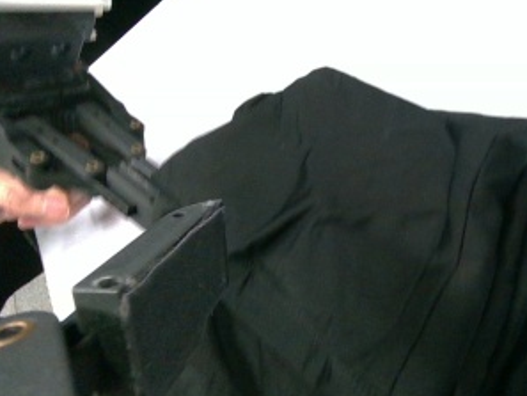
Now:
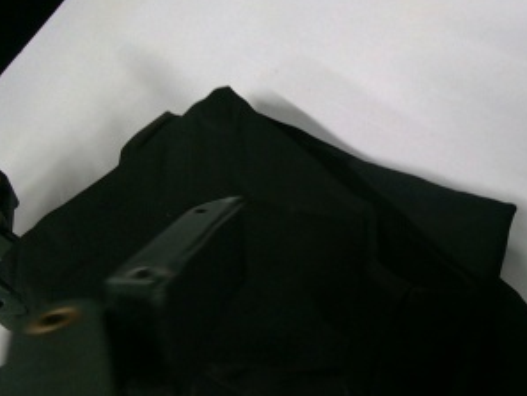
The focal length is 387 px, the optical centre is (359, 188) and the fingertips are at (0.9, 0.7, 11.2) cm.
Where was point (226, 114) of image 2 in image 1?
[326, 84]
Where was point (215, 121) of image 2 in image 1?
[316, 89]
